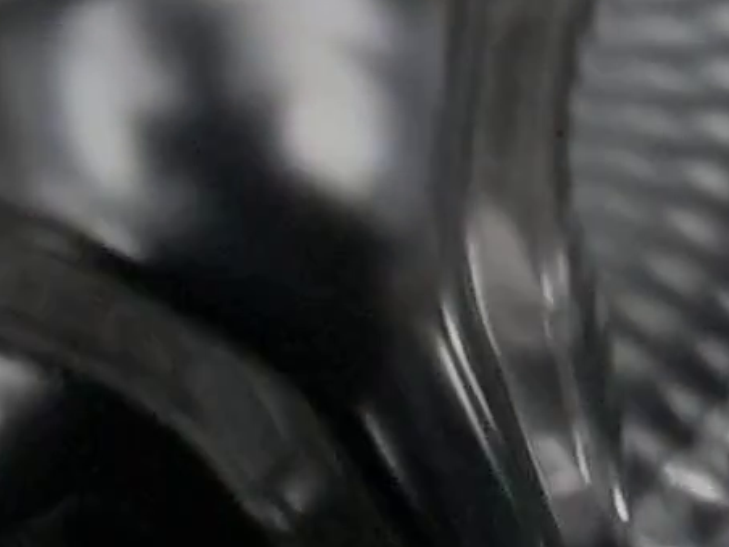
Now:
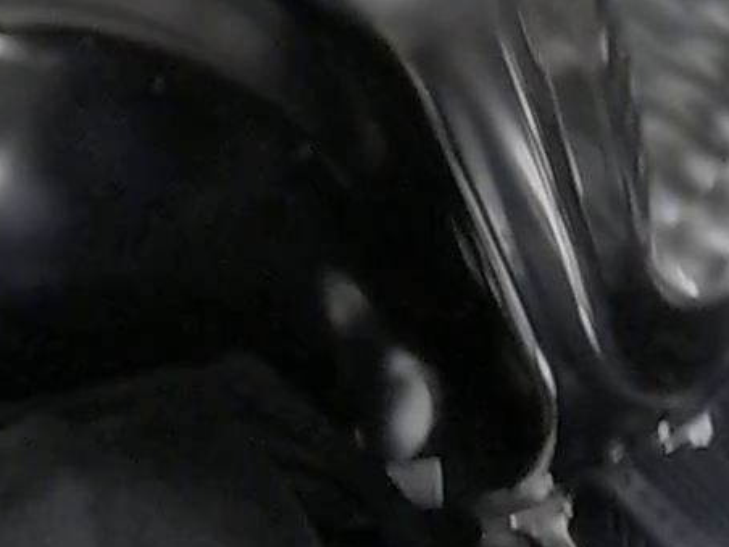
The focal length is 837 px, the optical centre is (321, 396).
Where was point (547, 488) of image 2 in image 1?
out of view
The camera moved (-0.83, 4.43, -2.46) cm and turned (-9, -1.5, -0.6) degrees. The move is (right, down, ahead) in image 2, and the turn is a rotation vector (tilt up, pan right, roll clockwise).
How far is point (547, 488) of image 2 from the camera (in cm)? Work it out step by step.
In image 1: out of view, so can't triangulate
Depth by eye ~ 30.0 cm
